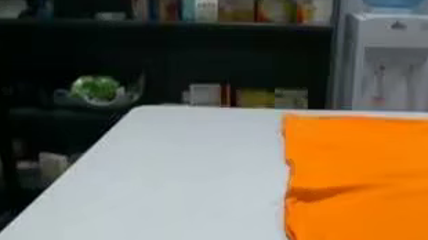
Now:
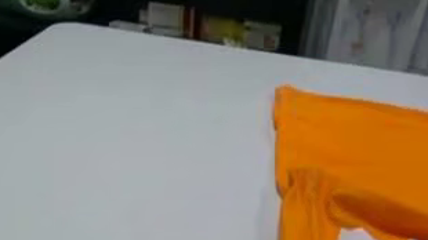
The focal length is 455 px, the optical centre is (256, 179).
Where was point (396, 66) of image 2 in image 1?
[415, 110]
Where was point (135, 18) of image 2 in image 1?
[179, 99]
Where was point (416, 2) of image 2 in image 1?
[425, 54]
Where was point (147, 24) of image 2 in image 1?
[189, 103]
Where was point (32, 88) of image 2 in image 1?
[132, 151]
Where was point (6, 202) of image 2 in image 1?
[137, 213]
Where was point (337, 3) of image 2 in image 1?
[355, 64]
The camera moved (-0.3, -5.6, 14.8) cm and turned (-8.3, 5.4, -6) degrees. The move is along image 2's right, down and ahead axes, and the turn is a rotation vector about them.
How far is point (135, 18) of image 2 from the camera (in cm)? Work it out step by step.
Match in image 1: (179, 99)
Lens distortion: small
With the camera's turn undone = (179, 99) rotated by (8.3, -5.4, 6) degrees = (143, 16)
Parallax in x = 143 - 135 = 8 px, too small to triangulate
Estimated depth ≈ 185.3 cm
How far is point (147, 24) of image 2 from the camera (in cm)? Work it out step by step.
Match in image 1: (189, 103)
Lens distortion: small
With the camera's turn undone = (189, 103) rotated by (8.3, -5.4, 6) degrees = (154, 22)
Parallax in x = 154 - 147 = 7 px, too small to triangulate
Estimated depth ≈ 174.9 cm
